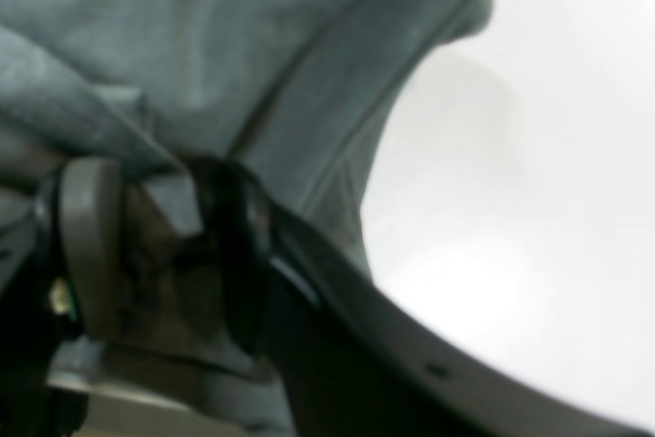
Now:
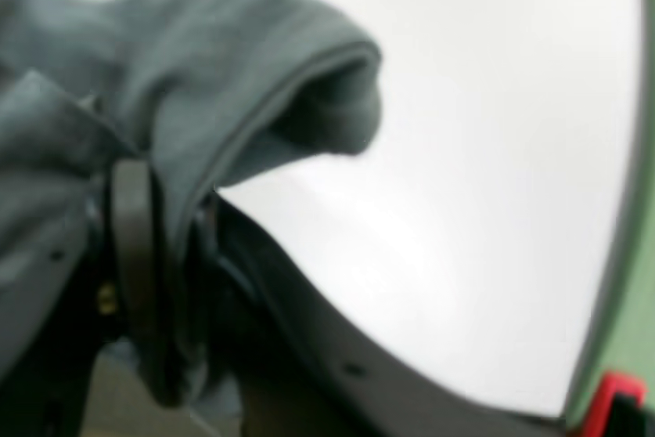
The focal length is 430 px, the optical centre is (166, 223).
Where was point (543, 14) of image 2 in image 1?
out of view
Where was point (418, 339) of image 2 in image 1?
[589, 394]
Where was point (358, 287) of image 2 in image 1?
[477, 308]
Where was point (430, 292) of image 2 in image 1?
[613, 315]
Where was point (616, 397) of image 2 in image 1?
out of view
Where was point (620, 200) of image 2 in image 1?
out of view
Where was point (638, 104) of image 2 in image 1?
out of view
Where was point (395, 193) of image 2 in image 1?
[546, 145]
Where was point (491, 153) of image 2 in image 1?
out of view
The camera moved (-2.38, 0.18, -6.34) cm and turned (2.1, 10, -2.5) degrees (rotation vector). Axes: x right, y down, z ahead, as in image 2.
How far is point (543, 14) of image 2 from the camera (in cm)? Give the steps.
In image 1: out of view, so can't triangulate
Estimated depth ≈ 17.5 cm
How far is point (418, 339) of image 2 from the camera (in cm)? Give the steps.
In image 1: (589, 394)
Lens distortion: too large to triangulate
Estimated depth ≈ 18.8 cm
